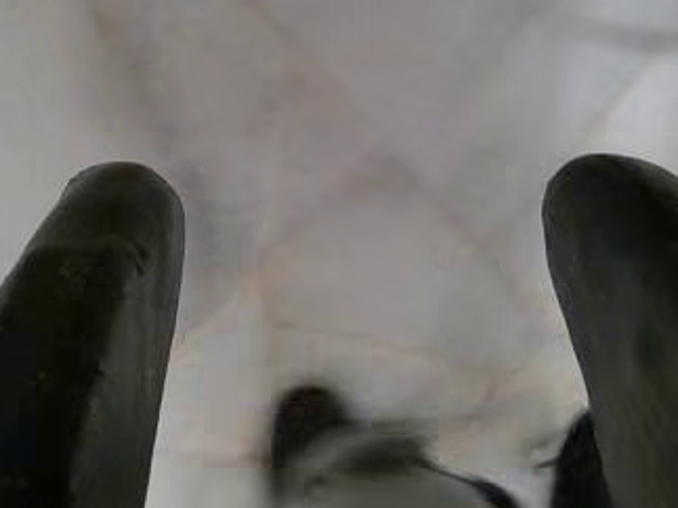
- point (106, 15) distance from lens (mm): 656
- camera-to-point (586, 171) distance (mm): 106
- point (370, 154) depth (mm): 671
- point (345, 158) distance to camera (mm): 669
